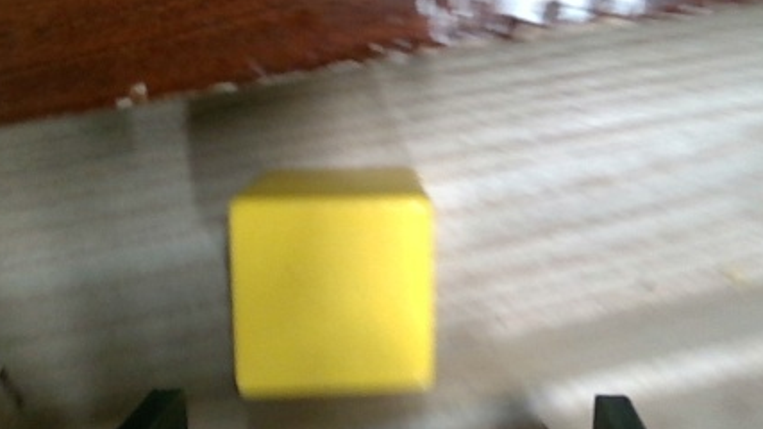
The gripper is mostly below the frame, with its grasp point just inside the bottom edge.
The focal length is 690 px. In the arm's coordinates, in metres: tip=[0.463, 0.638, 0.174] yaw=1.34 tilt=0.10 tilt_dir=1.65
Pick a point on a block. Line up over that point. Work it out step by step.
Block: pixel (335, 281)
Where the gripper would land: (395, 394)
Error right in the image ≈ -0.014 m
Error up in the image ≈ 0.030 m
Image right, in the arm's axes = (cos(yaw), sin(yaw)) = (cos(1.34), sin(1.34)) = (0.229, 0.973)
Image up, in the arm's axes = (-sin(yaw), cos(yaw)) = (-0.973, 0.229)
Move = error right × image right + error up × image up = -0.014 × (0.229, 0.973) + 0.030 × (-0.973, 0.229) = (-0.032, -0.007) m
Target = tip + move = (0.463, 0.638) + (-0.032, -0.007) = (0.431, 0.631) m
Distance to move = √((-0.032)² + (-0.007)²) = 0.033 m
Lined up already (within 0.02 m)? 0.033 ≥ 0.02, so no
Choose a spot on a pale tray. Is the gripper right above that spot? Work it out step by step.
Pale tray: pixel (670, 174)
Where the gripper would land: (395, 394)
Error right in the image ≈ 0.092 m
Error up in the image ≈ 0.048 m
Image right, in the arm's axes = (cos(yaw), sin(yaw)) = (cos(1.34), sin(1.34)) = (0.229, 0.973)
Image up, in the arm's axes = (-sin(yaw), cos(yaw)) = (-0.973, 0.229)
Move = error right × image right + error up × image up = 0.092 × (0.229, 0.973) + 0.048 × (-0.973, 0.229) = (-0.026, 0.101) m
Target = tip + move = (0.463, 0.638) + (-0.026, 0.101) = (0.437, 0.739) m
Distance to move = √((-0.026)² + 0.101²) = 0.104 m
Lined up (within 0.02 m)? 0.104 ≥ 0.02, so no
